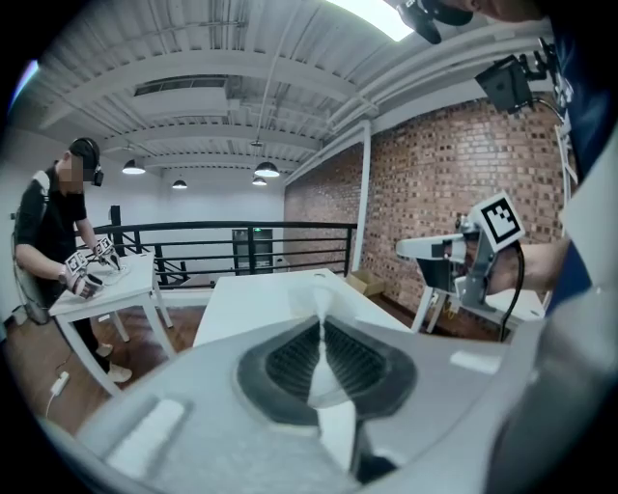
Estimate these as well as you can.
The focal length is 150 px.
### Does the surface at (407, 122) sit beyond the 2 feet mark from the camera?
[a] Yes [b] No
[a] Yes

### Does the surface at (279, 315) sit beyond the 0.75 feet mark from the camera?
[a] No [b] Yes
[b] Yes

### Does the surface at (299, 191) sit beyond the 7.6 feet mark from the camera?
[a] No [b] Yes
[b] Yes

### Does the surface at (253, 193) sit beyond the 30 feet mark from the camera?
[a] No [b] Yes
[a] No

### Does the surface at (207, 174) sit beyond the 6 feet mark from the camera?
[a] Yes [b] No
[a] Yes

### Does the surface at (449, 243) sit beyond the 0.2 feet mark from the camera?
[a] No [b] Yes
[b] Yes

### How far does the camera sit from the surface at (201, 218)?
[a] 40.9 feet [b] 24.6 feet [c] 14.8 feet
[c] 14.8 feet

### What distance separates the surface at (299, 191) from the surface at (253, 193)?
[a] 3.6 feet [b] 7.2 feet
[b] 7.2 feet

